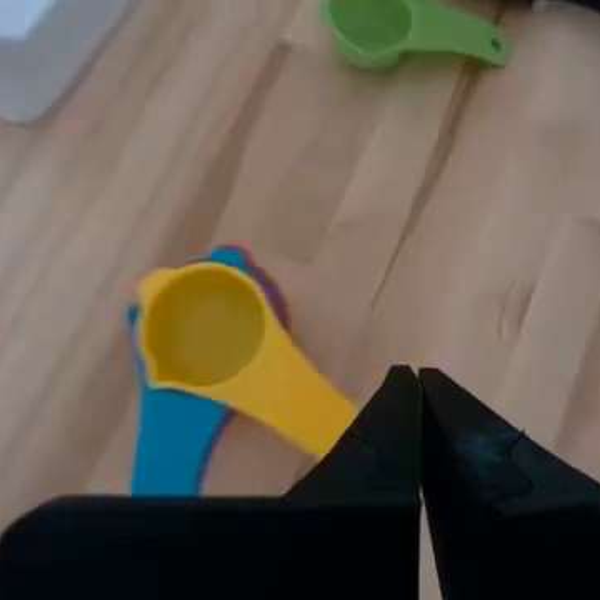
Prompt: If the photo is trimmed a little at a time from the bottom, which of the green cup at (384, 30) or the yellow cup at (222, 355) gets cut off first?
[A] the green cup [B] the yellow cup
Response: [B] the yellow cup

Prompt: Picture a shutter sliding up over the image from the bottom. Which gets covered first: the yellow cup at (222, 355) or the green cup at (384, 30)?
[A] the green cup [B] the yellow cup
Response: [B] the yellow cup

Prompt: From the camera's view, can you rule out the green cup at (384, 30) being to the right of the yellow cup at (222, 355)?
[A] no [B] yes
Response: [A] no

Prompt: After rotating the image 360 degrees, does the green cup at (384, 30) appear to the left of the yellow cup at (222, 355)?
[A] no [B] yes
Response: [A] no

